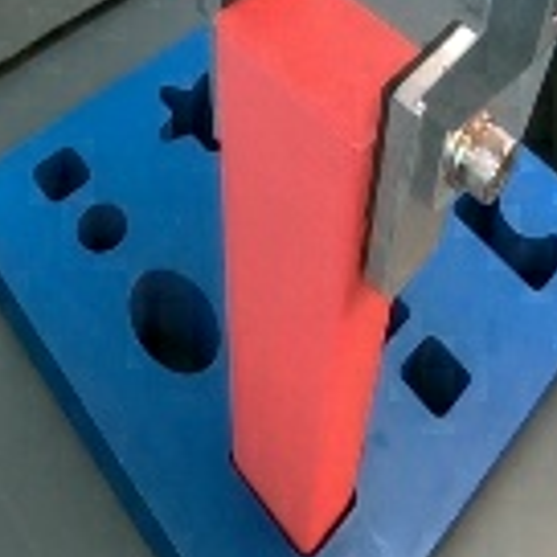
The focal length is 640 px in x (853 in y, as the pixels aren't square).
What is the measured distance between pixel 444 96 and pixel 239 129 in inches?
1.94

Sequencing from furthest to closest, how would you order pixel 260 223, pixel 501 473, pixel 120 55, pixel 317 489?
pixel 120 55
pixel 501 473
pixel 317 489
pixel 260 223

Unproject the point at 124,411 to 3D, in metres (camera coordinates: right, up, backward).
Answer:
(-0.058, -0.038, -0.243)

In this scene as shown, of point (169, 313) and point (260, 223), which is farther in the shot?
point (169, 313)

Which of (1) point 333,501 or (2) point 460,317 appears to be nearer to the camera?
(1) point 333,501

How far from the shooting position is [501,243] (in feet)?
1.023

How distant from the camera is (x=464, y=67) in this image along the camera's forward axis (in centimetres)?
11.3

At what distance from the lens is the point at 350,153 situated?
120 mm

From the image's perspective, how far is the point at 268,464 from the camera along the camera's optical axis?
0.212 meters

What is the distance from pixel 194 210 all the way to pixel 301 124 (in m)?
0.170

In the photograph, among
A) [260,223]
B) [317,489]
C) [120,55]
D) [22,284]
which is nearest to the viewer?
[260,223]

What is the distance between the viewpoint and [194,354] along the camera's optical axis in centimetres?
30.5

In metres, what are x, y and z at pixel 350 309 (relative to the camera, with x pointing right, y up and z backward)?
(0.017, -0.005, -0.149)

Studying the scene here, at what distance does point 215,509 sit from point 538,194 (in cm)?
19.4

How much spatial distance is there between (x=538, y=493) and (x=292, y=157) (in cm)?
21.5

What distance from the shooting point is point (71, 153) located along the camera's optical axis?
0.305m

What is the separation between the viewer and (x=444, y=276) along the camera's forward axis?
28.4cm

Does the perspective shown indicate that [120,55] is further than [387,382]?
Yes

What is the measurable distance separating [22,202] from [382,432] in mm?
174

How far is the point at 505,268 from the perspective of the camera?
0.946 feet

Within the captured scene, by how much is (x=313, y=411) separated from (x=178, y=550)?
7.8cm

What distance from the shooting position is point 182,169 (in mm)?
304

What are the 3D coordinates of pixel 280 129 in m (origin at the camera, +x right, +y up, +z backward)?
(0.000, 0.023, -0.133)
